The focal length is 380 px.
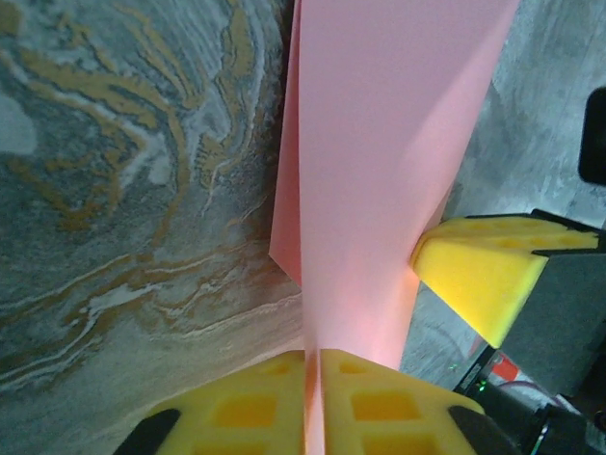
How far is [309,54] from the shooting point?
0.230 ft

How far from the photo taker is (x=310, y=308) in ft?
0.346

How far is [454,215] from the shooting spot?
168mm

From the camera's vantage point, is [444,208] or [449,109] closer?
[449,109]

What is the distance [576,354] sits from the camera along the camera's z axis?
13.4 cm

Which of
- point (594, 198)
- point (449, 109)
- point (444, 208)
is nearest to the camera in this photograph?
point (449, 109)

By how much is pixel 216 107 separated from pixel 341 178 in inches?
1.56

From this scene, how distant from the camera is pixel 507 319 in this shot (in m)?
0.123

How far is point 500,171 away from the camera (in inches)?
7.63

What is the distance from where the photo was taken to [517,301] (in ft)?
0.397

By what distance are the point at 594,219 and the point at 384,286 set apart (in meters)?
0.577

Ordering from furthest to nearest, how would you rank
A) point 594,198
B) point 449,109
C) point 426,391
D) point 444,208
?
point 594,198 > point 444,208 > point 449,109 > point 426,391

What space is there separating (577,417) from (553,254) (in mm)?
333

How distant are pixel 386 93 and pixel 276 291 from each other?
0.181 feet

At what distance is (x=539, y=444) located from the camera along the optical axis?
0.347 meters

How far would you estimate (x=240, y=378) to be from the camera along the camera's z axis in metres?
0.074

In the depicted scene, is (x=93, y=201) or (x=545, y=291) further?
(x=545, y=291)

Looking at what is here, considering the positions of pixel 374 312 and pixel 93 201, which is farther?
pixel 374 312

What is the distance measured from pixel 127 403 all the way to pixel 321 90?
0.235 feet

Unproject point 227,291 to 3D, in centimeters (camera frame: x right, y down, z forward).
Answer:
(-1.6, 1.3, 8.0)

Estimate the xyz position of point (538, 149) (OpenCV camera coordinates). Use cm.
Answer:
(15.1, -5.0, 24.0)

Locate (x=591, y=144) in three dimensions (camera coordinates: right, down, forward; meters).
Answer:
(0.126, -0.037, 0.163)
